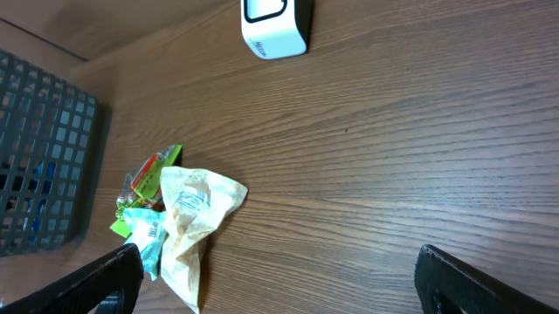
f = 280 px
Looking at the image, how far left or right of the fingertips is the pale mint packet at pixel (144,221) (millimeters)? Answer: It comes to 204mm left.
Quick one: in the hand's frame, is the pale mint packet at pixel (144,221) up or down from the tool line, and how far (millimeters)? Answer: It's 198mm down.
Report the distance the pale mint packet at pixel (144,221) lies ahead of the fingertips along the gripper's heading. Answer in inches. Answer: Approx. 10.9in.
